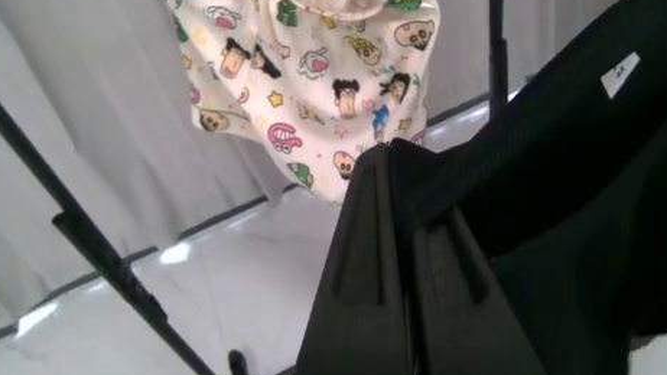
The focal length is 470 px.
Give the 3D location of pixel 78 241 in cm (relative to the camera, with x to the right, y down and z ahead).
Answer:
(-36.5, 7.8, 68.5)

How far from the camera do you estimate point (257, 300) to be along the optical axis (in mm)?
1403

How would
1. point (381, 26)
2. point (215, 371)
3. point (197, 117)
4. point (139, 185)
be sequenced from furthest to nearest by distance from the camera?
point (139, 185) > point (215, 371) > point (197, 117) > point (381, 26)

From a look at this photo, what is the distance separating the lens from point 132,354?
1.364 metres

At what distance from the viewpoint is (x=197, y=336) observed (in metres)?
1.361

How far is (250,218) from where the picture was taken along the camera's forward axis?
1.673 meters

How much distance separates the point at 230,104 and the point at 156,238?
0.985m

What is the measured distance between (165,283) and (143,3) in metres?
0.853

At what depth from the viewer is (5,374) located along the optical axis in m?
1.403

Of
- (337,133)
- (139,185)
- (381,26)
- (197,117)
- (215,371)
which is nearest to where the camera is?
(381,26)

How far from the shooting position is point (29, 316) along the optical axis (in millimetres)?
1532

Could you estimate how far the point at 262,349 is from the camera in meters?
1.282

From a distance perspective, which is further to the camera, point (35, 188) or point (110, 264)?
point (35, 188)

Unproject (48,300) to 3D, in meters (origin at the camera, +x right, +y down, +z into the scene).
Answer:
(-0.926, 0.368, 1.560)

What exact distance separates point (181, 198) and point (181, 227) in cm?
11.0

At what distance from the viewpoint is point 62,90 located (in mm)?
1262

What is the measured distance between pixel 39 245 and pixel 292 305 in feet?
2.665

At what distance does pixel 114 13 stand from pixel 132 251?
0.786 m

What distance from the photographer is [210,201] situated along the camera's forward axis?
5.404 ft

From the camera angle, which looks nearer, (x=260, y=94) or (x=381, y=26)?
(x=381, y=26)

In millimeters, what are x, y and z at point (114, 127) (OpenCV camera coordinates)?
(-634, -174, 1375)

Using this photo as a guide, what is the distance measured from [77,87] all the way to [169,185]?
0.413 m

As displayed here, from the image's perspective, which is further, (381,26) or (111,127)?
(111,127)
